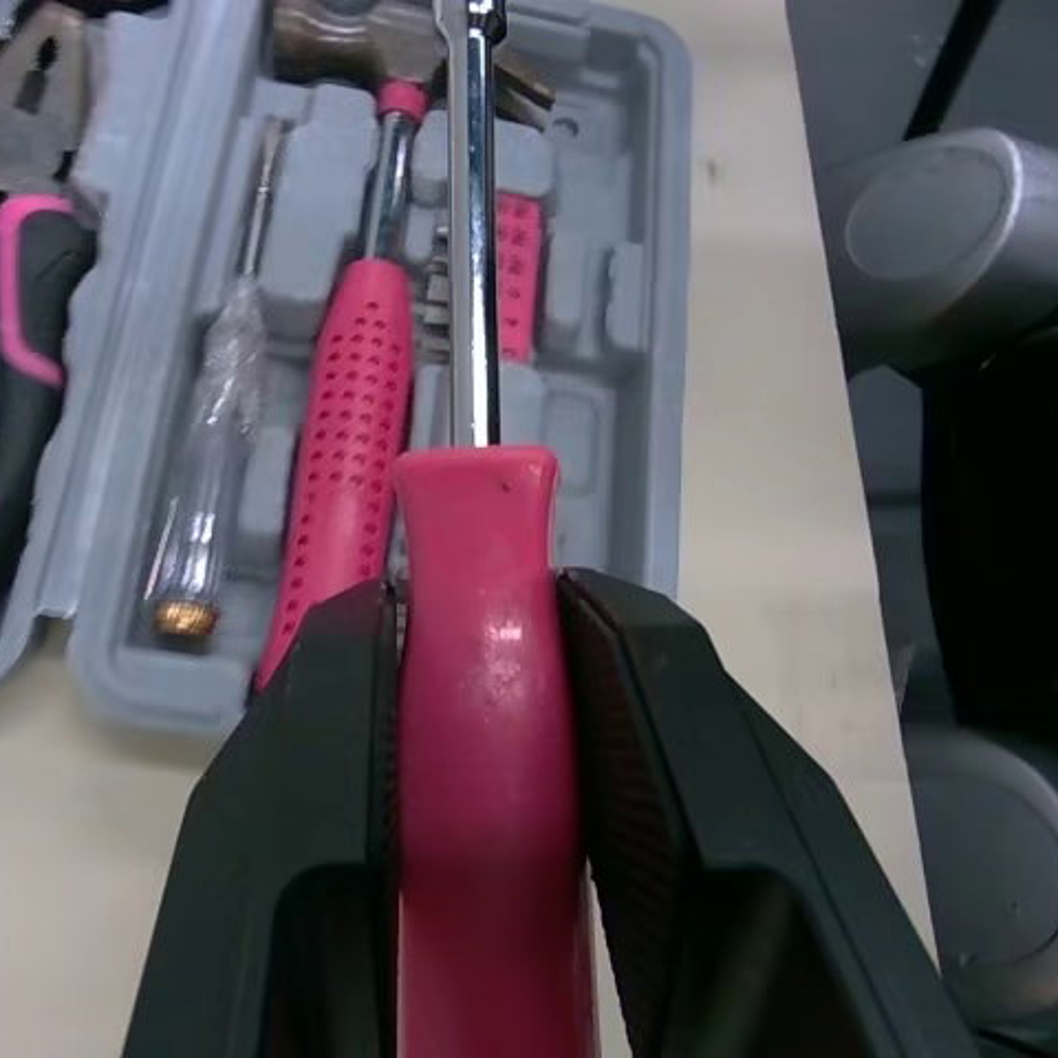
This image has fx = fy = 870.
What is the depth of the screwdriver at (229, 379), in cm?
19.0
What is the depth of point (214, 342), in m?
0.192
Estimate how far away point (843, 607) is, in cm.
20.9
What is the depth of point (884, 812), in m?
0.196
